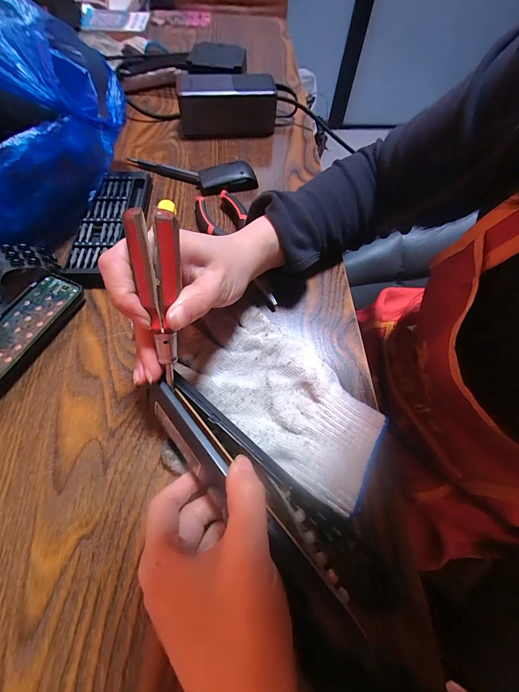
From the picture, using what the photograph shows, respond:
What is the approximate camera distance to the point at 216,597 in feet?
0.393

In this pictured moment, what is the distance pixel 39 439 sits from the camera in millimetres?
212

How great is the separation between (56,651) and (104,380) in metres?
0.163

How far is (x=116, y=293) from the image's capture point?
147mm

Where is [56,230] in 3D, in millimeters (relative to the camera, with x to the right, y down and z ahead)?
(-208, -118, 288)

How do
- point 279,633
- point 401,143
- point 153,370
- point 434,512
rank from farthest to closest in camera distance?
point 434,512 > point 401,143 > point 153,370 > point 279,633

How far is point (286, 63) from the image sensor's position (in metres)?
0.489

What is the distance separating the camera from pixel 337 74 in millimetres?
1265

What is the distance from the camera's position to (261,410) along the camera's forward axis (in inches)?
8.86

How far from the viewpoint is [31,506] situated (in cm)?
19.2

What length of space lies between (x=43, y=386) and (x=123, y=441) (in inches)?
3.34

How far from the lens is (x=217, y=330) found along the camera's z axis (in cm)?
24.2

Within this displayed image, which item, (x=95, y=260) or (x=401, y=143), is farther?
(x=95, y=260)

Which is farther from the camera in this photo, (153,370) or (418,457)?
(418,457)

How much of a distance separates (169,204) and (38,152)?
0.381 feet

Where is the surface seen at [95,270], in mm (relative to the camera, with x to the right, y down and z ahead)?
(-155, -72, 267)

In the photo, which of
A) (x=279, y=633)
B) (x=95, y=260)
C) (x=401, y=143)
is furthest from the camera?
(x=95, y=260)

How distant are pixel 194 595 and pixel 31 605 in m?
0.126

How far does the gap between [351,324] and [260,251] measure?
0.114 metres

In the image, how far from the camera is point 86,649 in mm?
162

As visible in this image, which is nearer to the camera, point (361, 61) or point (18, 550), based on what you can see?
point (18, 550)

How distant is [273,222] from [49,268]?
0.209 metres

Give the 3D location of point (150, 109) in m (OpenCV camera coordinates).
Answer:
(-0.166, -0.360, 0.431)
